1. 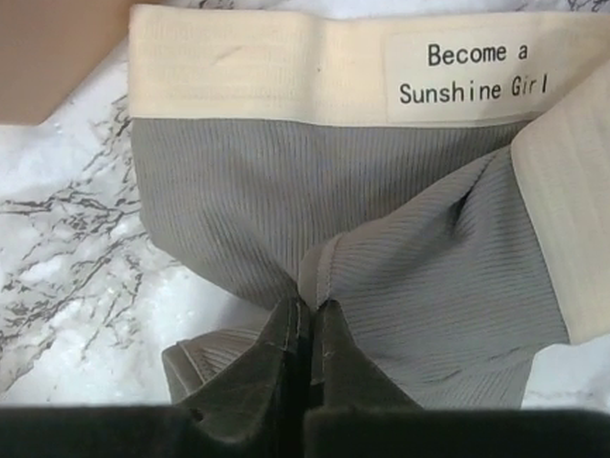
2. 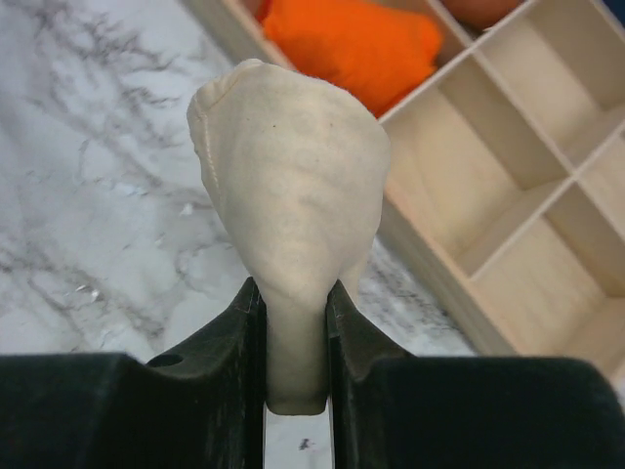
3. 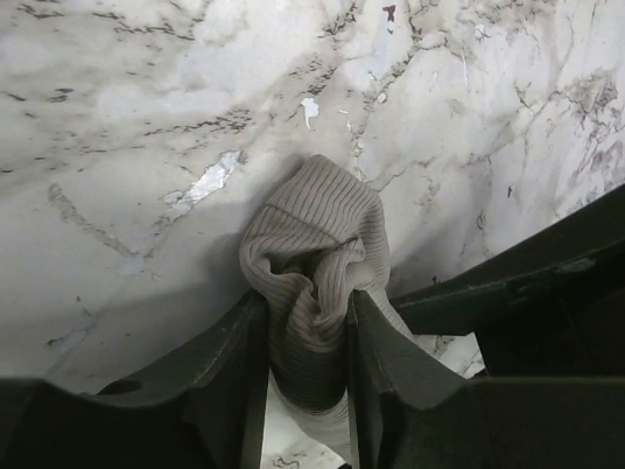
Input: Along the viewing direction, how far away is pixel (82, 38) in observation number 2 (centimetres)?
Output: 25.3
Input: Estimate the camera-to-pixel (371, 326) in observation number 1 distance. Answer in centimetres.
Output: 16.9
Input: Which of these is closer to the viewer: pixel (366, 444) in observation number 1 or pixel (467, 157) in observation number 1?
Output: pixel (366, 444) in observation number 1
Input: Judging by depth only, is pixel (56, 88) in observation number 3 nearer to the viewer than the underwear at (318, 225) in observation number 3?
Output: yep
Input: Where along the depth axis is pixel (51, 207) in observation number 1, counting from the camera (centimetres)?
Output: 20.7
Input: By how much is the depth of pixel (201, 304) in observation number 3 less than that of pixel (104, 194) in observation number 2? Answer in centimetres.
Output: 10.2
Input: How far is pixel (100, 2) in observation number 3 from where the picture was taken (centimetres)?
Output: 9.9
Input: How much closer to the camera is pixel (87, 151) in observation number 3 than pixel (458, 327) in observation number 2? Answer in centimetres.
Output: 16.9
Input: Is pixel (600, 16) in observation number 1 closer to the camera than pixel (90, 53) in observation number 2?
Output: yep
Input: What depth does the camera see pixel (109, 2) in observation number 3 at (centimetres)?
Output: 10.0
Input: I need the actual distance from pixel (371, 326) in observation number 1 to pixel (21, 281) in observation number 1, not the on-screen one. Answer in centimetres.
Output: 13.4
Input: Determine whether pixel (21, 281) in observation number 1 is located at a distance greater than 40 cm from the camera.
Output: nope
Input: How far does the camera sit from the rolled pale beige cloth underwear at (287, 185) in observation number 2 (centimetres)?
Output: 10.6
